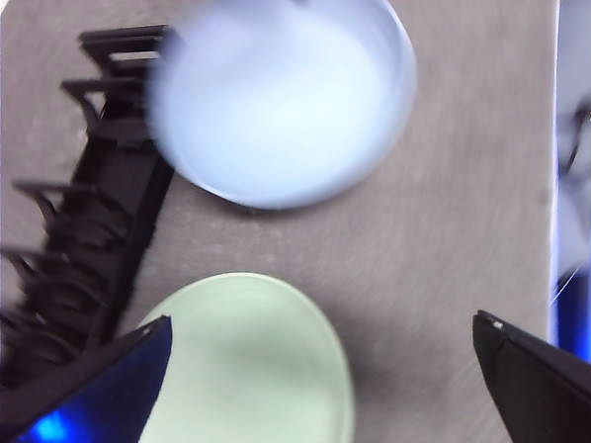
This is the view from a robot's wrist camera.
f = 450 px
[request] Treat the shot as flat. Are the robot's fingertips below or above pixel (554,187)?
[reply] below
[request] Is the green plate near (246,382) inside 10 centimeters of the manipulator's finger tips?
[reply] nope
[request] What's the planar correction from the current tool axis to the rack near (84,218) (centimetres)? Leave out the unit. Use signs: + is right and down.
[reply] (-23.5, 6.5)
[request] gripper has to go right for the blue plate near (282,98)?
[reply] nope
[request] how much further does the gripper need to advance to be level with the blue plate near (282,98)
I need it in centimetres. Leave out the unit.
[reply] 34.1
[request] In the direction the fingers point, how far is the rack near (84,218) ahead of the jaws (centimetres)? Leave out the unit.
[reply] 30.7
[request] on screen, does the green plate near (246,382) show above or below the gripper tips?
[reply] below
